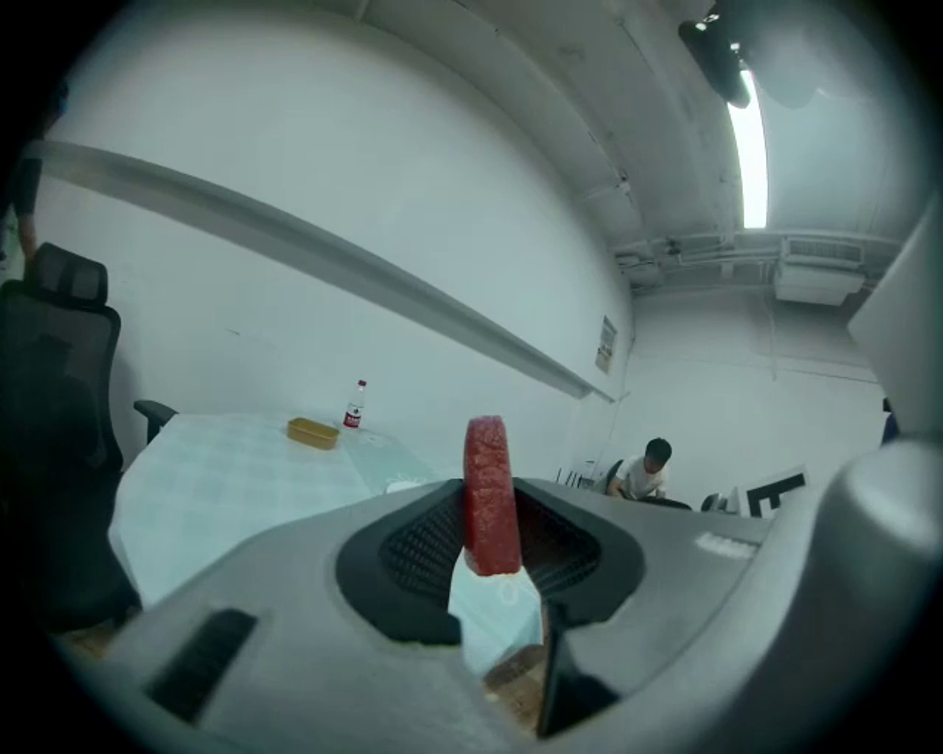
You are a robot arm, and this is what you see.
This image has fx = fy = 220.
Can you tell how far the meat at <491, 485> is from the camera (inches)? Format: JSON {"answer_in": 3.7}
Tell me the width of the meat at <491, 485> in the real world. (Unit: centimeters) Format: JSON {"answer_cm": 2.2}
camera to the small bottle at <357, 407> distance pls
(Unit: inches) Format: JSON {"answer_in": 32.9}
